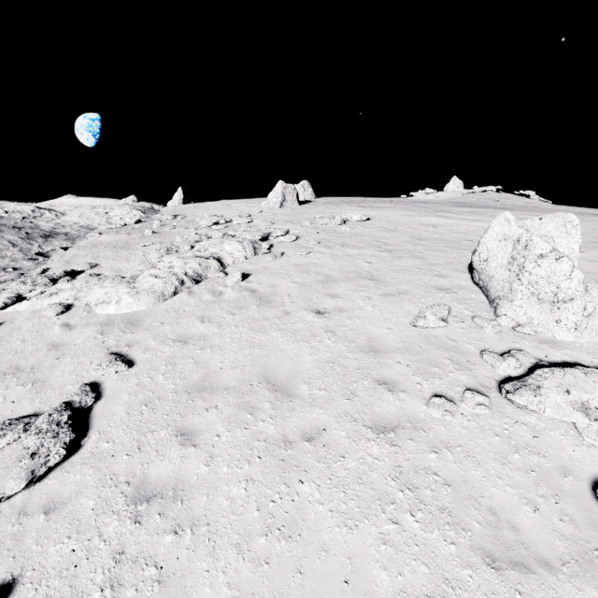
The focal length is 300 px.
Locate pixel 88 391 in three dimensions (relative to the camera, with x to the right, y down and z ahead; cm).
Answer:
(-473, 206, 671)

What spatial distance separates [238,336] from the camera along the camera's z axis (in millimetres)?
8375

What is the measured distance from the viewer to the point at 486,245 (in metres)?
8.66

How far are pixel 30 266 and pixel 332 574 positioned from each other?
18.2 m

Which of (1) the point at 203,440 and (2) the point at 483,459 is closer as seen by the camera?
(2) the point at 483,459

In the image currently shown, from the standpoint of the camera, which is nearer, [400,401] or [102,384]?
[400,401]

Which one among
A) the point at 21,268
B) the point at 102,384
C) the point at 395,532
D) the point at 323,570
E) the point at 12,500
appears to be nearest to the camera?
the point at 323,570

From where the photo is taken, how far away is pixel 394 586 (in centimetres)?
364

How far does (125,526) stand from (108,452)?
1.51 metres

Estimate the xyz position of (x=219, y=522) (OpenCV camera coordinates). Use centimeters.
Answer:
(-117, 327, 437)

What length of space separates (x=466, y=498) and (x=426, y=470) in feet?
1.99

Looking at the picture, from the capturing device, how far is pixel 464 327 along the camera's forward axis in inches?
315

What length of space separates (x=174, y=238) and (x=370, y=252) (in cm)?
1213

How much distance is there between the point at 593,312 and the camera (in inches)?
279

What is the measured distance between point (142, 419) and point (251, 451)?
249 cm

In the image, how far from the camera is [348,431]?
5.50 meters

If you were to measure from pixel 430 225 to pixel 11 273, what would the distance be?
848 inches

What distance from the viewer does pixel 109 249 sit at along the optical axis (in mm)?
17016

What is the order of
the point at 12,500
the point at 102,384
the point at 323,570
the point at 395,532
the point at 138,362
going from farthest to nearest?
the point at 138,362 → the point at 102,384 → the point at 12,500 → the point at 395,532 → the point at 323,570

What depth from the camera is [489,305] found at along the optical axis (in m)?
8.88

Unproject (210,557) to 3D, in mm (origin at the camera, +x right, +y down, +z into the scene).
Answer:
(-1188, 3477, 4023)

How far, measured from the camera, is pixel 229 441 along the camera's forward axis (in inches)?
217

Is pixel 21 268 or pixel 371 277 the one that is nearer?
pixel 371 277
